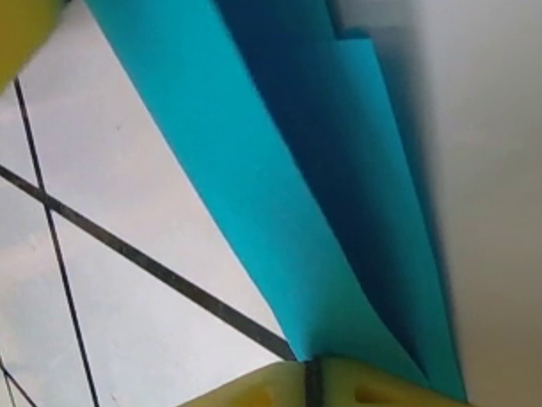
Out of the spot at (x=239, y=231) and the spot at (x=75, y=377), the one further from the camera is the spot at (x=75, y=377).
The photo places the spot at (x=310, y=379) at a depth of 8.4 centimetres.
The camera's distance to the spot at (x=462, y=303) comes out to 7.3 centimetres.
The camera sees the spot at (x=377, y=303) at a depth of 8.1 centimetres.
The estimated depth of the spot at (x=359, y=125) from the camera is 7.3 centimetres.
From the lens, the spot at (x=503, y=169) is about 6.3 centimetres away.
The spot at (x=503, y=169) lies at a distance from the spot at (x=239, y=231) of about 4.2 centimetres.
